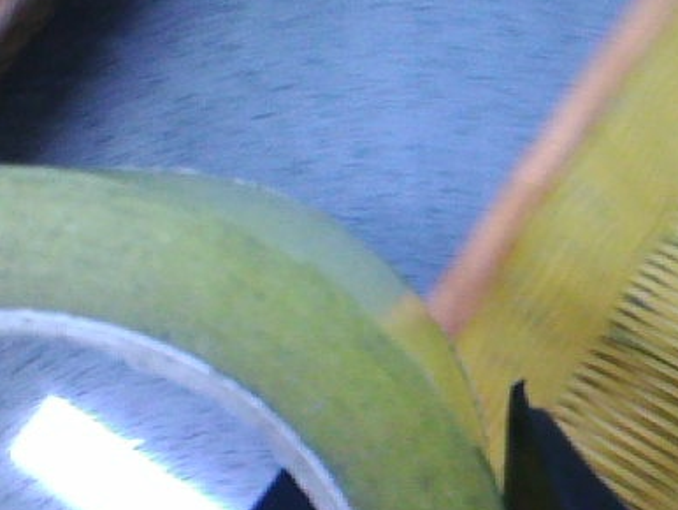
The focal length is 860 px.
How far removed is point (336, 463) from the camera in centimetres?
9.2

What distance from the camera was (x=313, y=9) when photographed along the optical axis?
0.361 metres

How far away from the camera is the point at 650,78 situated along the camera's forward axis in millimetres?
268

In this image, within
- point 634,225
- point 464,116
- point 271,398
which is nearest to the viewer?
point 271,398

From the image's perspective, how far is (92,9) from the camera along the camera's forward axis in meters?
0.374

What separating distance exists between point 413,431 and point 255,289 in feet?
0.075

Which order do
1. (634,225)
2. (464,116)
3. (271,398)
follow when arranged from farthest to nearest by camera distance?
(464,116), (634,225), (271,398)

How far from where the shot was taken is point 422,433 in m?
0.093

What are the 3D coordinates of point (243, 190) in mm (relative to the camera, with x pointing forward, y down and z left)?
(128, -9, 14)

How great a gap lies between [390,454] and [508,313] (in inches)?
7.13

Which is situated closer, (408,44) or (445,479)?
(445,479)

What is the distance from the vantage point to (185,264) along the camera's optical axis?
0.095 m

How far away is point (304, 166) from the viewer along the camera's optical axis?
344mm

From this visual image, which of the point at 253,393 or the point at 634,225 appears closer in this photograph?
the point at 253,393

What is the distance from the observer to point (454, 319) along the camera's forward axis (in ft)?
0.850

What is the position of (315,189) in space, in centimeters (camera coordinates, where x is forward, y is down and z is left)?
(34.1, -2.6, 0.9)

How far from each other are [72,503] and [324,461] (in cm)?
9.1

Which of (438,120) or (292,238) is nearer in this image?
(292,238)

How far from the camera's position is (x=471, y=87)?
13.50 inches

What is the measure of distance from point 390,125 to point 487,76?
0.044 meters

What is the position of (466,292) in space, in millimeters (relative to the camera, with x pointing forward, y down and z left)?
(262, 12, -39)

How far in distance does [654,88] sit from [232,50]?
0.173m
